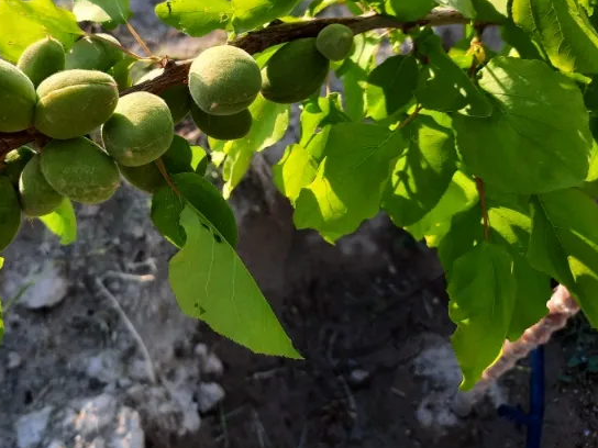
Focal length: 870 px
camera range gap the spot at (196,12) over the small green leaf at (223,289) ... 6.2 cm
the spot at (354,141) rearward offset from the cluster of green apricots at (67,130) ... 5.1 cm
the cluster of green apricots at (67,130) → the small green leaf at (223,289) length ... 7.3 cm
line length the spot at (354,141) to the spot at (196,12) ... 8.0 cm
